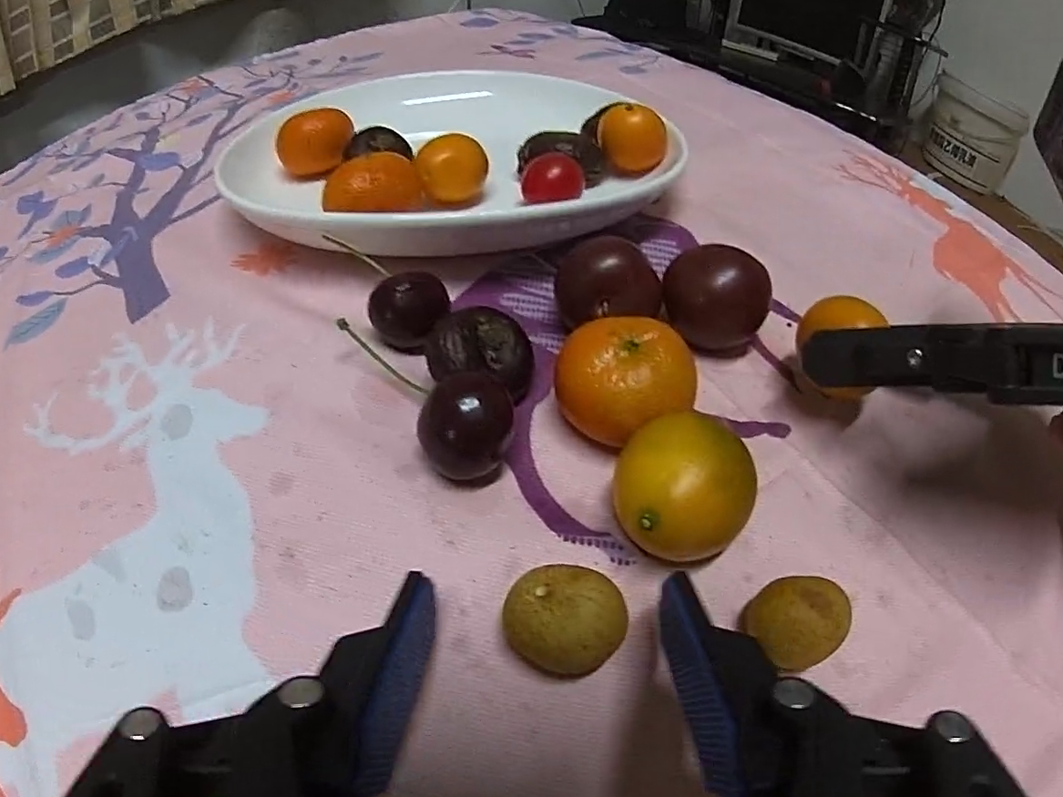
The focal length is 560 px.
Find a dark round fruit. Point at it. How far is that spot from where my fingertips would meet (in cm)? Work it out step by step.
Where the fingertips would meet: at (544, 594), depth ≈ 13.1 cm
Dark round fruit: at (606, 278), depth ≈ 18.3 cm
Forward = object depth − fingertip depth = 18.3 − 13.1 = 5.2 cm
Right of the fingertips ≈ 2.1 cm
Down from the fingertips ≈ -9.2 cm
Total distance = √(forward² + right² + down²) = √(5.2² + 2.1² + (-9.2)²) = 10.8 cm
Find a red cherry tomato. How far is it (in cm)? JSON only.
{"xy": [550, 179], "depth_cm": 22.9}
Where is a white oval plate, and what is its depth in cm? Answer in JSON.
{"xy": [495, 106], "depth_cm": 34.1}
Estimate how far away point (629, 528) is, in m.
0.134
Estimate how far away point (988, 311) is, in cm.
24.8
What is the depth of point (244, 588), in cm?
13.3
